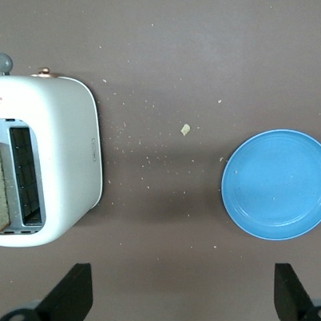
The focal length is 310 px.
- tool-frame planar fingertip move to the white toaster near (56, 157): 17.5 cm to the left / 3.6 cm up
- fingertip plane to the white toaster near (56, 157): 22.8 cm
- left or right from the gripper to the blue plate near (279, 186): right
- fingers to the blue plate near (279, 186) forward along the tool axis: 38.5 cm
